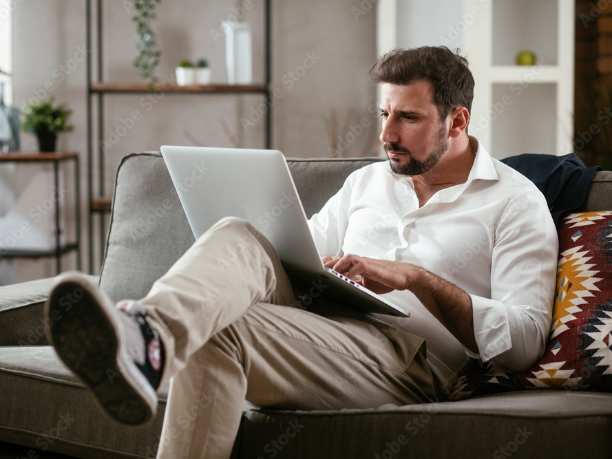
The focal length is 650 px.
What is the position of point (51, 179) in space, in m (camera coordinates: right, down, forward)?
(-1.13, -0.22, 2.89)

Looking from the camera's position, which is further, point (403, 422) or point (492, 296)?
point (492, 296)

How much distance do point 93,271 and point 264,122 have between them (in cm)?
110

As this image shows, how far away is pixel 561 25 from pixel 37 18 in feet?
7.86

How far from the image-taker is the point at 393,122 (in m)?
1.54

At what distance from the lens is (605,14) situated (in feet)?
9.66

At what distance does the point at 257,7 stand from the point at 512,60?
123 cm

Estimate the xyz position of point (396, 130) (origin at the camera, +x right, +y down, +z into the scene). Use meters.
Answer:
(0.22, -0.24, 1.54)

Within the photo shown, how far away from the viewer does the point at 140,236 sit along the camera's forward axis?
1.79 metres

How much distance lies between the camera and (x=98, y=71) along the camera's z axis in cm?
312

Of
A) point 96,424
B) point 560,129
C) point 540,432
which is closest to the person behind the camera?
point 540,432

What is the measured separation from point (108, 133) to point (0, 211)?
62cm

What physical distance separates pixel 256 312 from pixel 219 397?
6.3 inches

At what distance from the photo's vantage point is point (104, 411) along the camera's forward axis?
896 mm

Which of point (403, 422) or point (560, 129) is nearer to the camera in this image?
point (403, 422)

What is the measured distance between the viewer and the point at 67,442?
133 centimetres

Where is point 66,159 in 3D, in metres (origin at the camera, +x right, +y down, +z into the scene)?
(-1.06, -0.31, 2.89)

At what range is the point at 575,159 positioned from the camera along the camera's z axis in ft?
5.21

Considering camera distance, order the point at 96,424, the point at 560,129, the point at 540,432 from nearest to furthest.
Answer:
1. the point at 540,432
2. the point at 96,424
3. the point at 560,129

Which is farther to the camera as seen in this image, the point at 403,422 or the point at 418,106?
the point at 418,106

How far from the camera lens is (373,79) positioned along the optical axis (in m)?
1.66

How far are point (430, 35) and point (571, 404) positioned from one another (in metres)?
2.12

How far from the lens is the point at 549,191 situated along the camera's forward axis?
1522 mm
